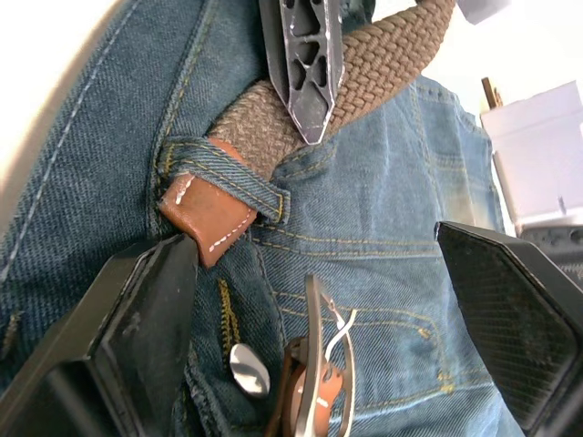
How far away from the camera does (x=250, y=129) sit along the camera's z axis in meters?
0.118

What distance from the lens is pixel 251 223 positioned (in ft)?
0.396

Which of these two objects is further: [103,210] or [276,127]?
[276,127]

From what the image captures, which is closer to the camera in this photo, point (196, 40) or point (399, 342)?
point (196, 40)

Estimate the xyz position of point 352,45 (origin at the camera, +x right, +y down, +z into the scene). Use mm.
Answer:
(23, -62, 132)

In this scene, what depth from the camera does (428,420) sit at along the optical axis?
16.8cm

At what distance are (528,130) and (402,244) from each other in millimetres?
422

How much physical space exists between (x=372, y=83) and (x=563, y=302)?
0.107 m

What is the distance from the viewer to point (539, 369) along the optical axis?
2.47 inches

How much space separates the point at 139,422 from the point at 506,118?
0.586 m

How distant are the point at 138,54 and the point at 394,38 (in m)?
0.094

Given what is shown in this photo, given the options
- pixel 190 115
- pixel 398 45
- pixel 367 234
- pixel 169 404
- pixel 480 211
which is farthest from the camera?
pixel 480 211

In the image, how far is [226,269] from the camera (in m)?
0.108

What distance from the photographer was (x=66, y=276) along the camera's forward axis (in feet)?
0.256

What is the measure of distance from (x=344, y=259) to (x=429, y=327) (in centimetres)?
7.1

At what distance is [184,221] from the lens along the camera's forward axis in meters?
0.093

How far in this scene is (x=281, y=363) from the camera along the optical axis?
10.6 cm

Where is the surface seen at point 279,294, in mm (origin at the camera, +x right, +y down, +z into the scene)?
(-4, 27, 121)

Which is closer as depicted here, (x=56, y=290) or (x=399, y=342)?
(x=56, y=290)

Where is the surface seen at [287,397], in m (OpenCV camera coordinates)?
(-0.001, 0.045, 0.087)

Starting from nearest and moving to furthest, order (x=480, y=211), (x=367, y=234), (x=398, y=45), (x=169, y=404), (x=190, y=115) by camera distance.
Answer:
(x=169, y=404)
(x=190, y=115)
(x=398, y=45)
(x=367, y=234)
(x=480, y=211)

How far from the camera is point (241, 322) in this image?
105 mm

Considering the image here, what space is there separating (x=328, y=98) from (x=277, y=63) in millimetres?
22
